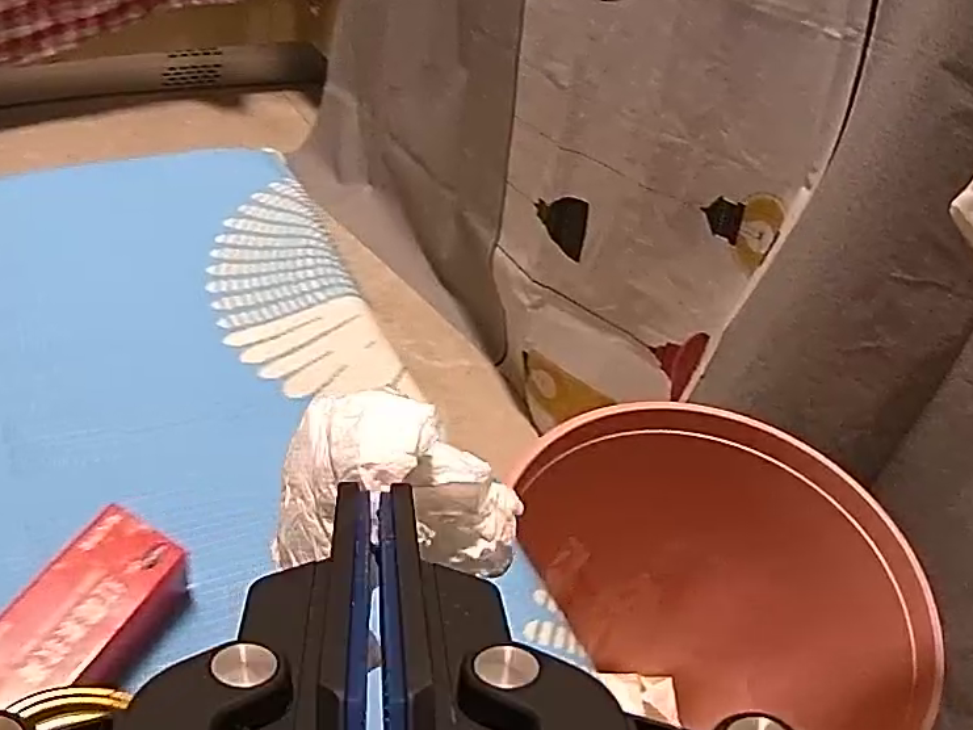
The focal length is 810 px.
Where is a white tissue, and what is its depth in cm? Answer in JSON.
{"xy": [372, 441], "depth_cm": 13.4}
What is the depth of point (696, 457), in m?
0.434
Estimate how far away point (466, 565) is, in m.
0.137
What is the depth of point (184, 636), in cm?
25.1
